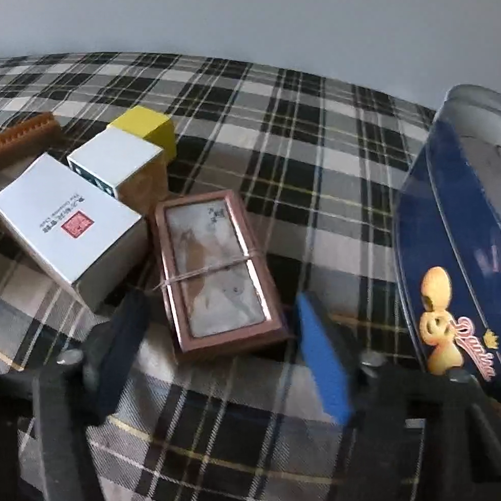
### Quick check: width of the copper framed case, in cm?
Just about 4.1 cm.

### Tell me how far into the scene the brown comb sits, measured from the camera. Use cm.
17.5 cm.

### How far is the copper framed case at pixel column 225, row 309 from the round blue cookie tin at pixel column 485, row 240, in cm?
Estimated: 9.8 cm.

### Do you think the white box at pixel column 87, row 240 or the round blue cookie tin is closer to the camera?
The round blue cookie tin is closer.

